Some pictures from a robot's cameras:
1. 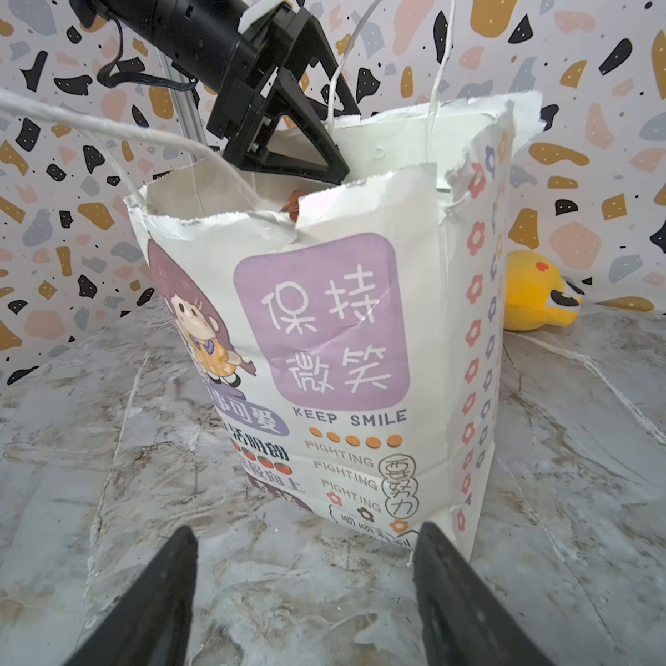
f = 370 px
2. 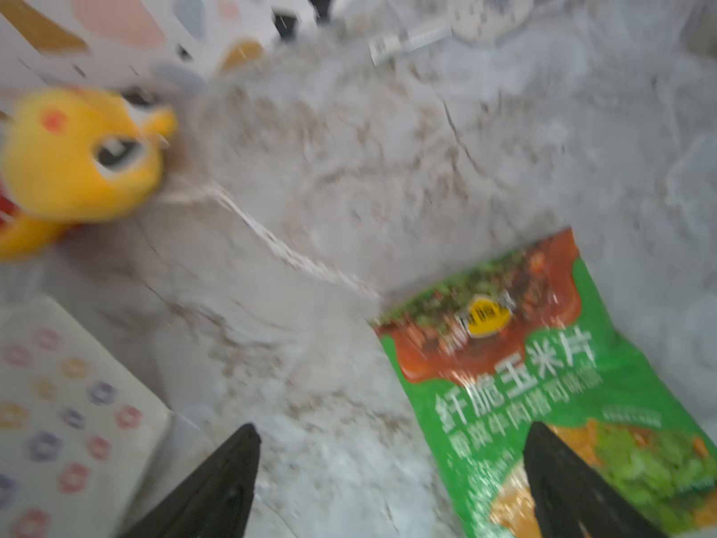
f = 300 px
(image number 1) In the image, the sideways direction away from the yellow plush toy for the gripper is left.
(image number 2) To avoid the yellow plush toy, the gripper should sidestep right.
